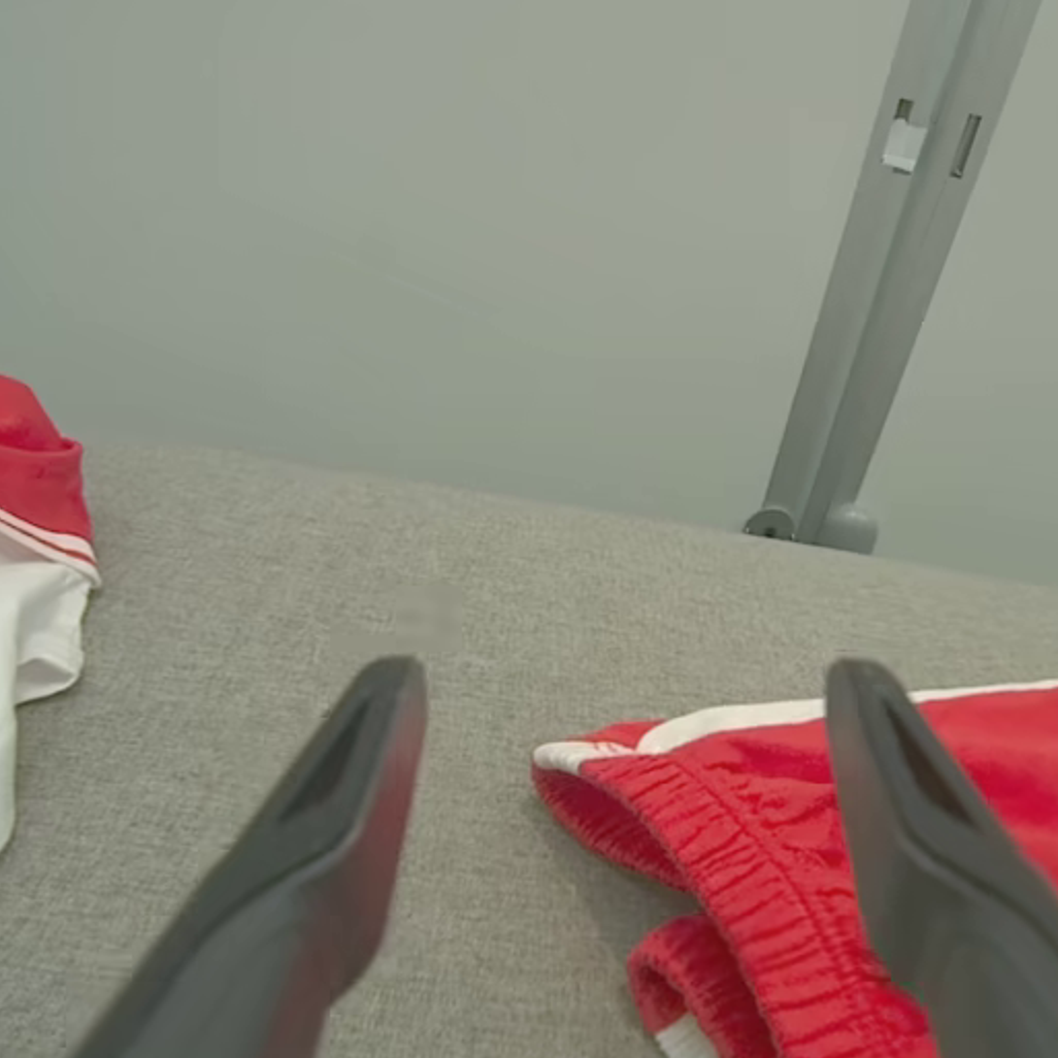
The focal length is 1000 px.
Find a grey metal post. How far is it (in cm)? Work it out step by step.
Position in the image: (906, 236)
Edges: (848, 211), (951, 243)
Apparent size = sqrt((951 - 848)^2 + (243 - 211)^2) = 108 px
Physical size: about 6.9 cm
Depth = focal length * physical size / apparent size = 1000 * 6.9 / 108 = 63.9 cm
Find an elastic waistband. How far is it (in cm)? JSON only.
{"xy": [757, 896], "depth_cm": 17.6}
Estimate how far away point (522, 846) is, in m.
0.231
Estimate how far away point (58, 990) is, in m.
0.185
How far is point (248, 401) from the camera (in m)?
0.675
